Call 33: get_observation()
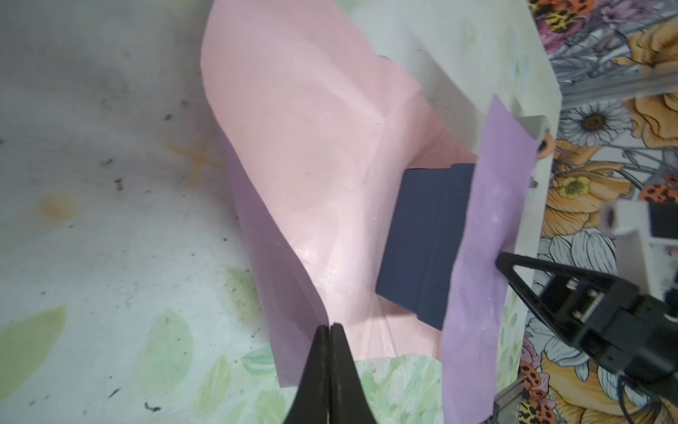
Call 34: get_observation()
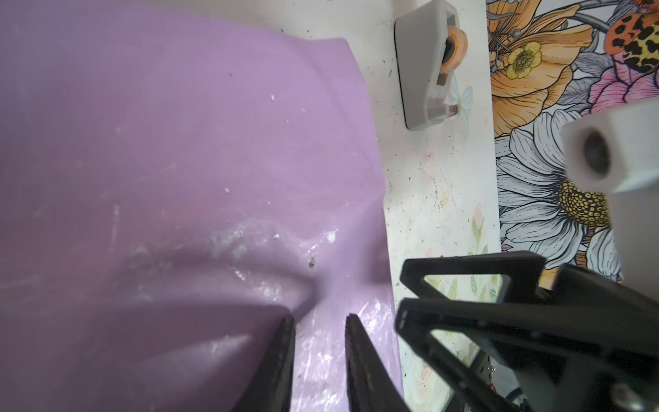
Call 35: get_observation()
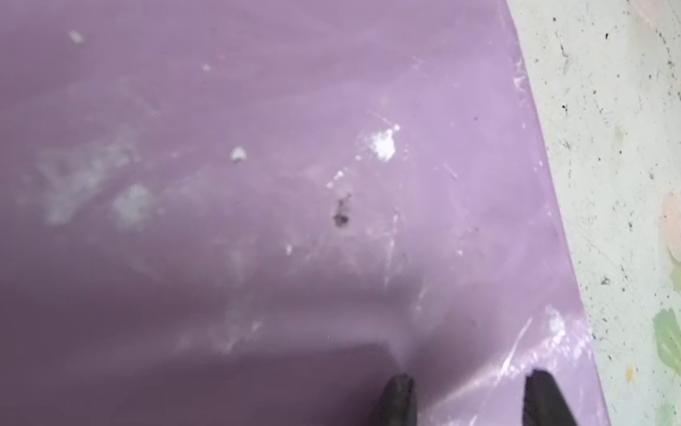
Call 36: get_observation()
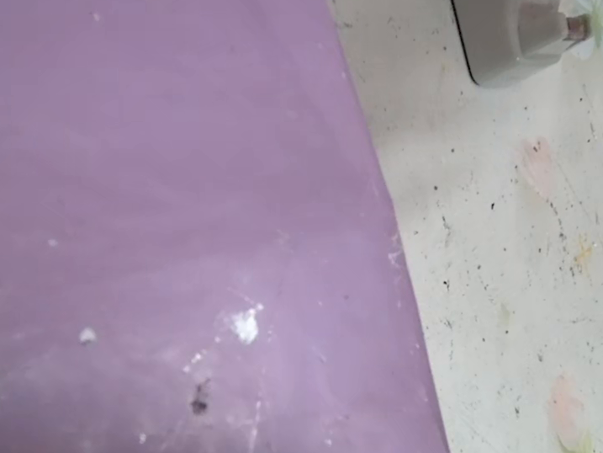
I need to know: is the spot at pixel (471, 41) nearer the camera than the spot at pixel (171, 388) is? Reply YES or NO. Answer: NO
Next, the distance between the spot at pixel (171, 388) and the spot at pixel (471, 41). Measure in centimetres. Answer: 24.0
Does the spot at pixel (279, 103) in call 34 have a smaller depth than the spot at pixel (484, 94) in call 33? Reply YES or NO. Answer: YES
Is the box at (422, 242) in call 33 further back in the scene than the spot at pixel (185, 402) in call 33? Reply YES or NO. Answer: YES
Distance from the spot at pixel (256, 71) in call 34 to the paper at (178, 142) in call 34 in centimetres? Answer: 3.7
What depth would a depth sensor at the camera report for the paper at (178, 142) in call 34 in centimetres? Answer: 6.5
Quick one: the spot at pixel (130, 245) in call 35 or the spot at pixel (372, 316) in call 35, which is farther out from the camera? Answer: spot at pixel (372, 316) in call 35
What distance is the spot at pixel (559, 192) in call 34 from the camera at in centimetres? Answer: 48.5
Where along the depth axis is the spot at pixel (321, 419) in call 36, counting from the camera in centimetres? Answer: 10.1
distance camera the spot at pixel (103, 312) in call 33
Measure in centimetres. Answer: 12.3
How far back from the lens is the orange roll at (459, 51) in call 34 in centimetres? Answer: 24.1
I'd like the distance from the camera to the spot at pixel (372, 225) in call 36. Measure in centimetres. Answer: 11.4
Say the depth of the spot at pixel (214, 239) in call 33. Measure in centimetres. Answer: 15.2
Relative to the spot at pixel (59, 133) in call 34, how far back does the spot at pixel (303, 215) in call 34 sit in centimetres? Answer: 3.7
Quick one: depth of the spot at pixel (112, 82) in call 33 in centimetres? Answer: 11.8
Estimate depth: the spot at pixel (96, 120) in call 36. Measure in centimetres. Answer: 8.1
